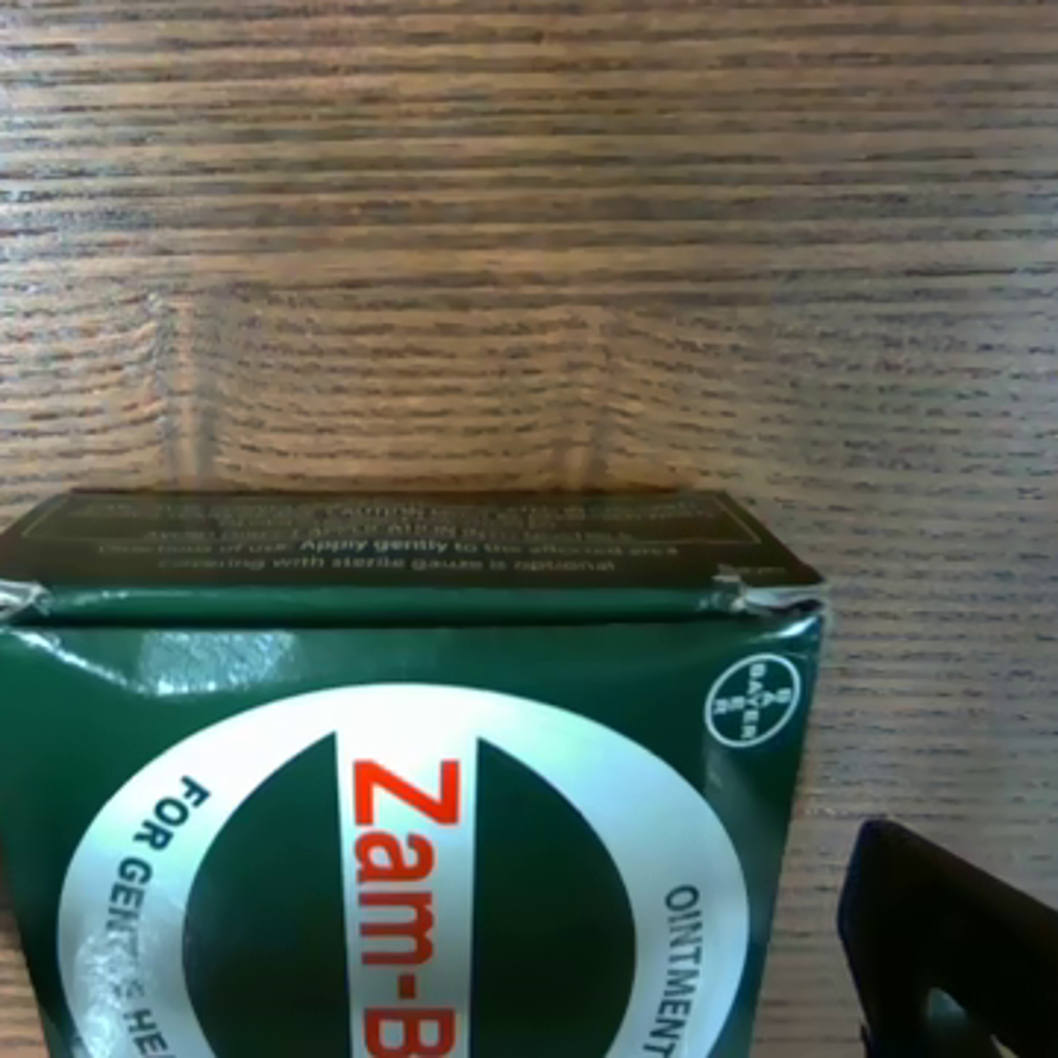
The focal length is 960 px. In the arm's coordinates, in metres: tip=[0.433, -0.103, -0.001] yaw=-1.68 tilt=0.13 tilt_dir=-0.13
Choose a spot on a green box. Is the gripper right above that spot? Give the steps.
Green box: at (392, 794)
Where the gripper would land: (388, 869)
Gap right in the image: about 0.001 m
Gap up in the image: about 0.020 m
Image right, in the arm's axes = (cos(yaw), sin(yaw)) = (cos(-1.68), sin(-1.68)) = (-0.109, -0.994)
Image up, in the arm's axes = (-sin(yaw), cos(yaw)) = (0.994, -0.109)
Move = gap right * image right + gap up * image up = 0.001 * (-0.109, -0.994) + 0.020 * (0.994, -0.109) = (0.020, -0.003) m
New position = tip + move = (0.433, -0.103) + (0.020, -0.003) = (0.453, -0.106) m
Distance to move = sqrt(0.020^2 + (-0.003)^2) = 0.02022 m
Lined up (within 0.02 m)? 0.02022 >= 0.02, so no
